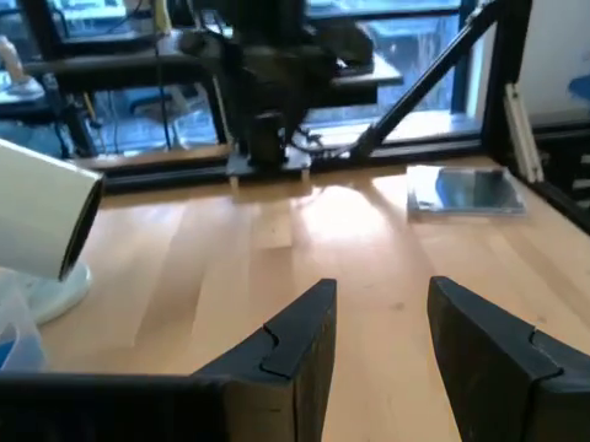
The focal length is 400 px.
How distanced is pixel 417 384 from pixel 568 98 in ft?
9.38

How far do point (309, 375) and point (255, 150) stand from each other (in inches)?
21.70

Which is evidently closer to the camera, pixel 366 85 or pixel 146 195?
pixel 146 195

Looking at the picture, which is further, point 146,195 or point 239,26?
point 146,195

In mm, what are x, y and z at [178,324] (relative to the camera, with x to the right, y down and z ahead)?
(-104, 94, 370)

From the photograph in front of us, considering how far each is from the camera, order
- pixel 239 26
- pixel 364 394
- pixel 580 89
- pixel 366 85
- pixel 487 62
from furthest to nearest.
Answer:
pixel 580 89 > pixel 366 85 > pixel 487 62 > pixel 239 26 > pixel 364 394

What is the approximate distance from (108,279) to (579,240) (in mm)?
519

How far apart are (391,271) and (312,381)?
1.118 ft

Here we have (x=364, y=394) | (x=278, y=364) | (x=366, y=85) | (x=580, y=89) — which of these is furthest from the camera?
(x=580, y=89)

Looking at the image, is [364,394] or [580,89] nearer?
[364,394]

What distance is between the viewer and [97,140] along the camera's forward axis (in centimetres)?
210.7

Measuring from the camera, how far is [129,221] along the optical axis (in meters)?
0.55

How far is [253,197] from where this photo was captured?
1.913 feet

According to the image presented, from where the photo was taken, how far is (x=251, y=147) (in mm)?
604

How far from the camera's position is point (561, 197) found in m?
0.50

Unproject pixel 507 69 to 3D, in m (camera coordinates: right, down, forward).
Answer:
(0.323, -0.232, 0.576)

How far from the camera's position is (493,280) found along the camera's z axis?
374 millimetres

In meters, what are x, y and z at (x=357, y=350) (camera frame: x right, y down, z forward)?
(0.051, 0.106, 0.320)

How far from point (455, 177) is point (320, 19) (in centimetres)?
33.9

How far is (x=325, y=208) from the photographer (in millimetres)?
537

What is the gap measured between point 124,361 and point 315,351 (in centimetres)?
31.1

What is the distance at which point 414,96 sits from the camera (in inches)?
23.47

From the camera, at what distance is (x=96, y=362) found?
1.116 ft
